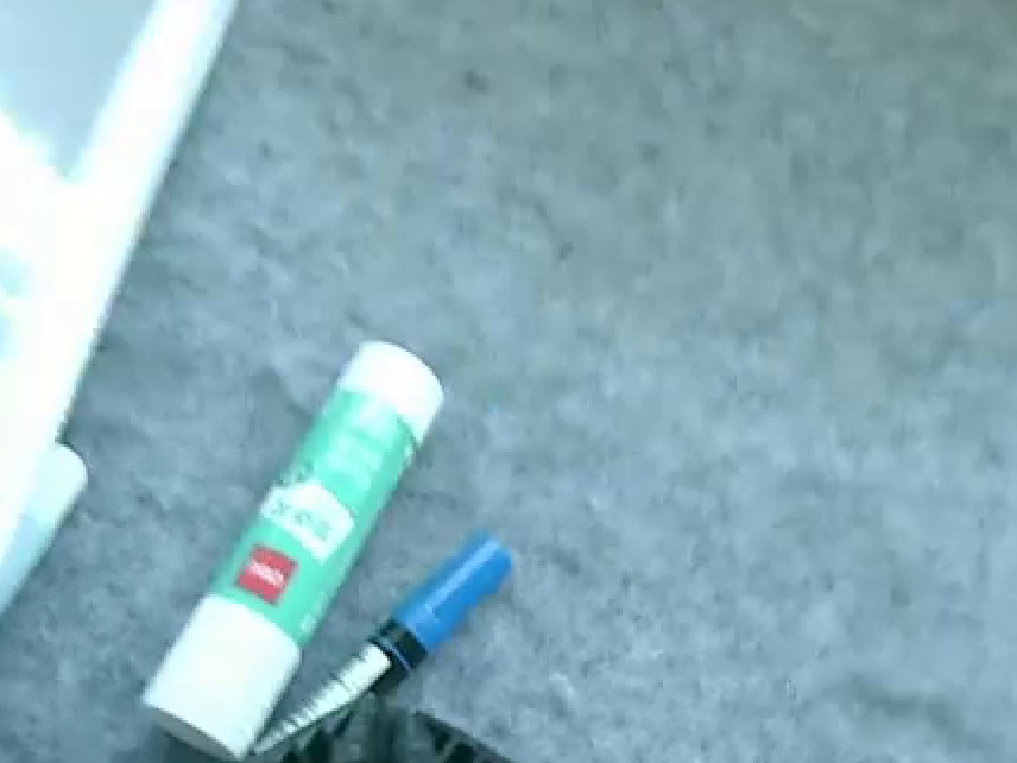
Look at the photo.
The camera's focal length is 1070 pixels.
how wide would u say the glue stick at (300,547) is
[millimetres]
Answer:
20 mm
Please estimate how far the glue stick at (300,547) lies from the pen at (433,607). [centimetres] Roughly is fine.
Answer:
3 cm
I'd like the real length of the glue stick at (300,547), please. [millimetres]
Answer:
82 mm
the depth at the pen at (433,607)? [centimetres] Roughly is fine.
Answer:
19 cm
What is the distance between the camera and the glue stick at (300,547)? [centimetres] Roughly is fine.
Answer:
18 cm
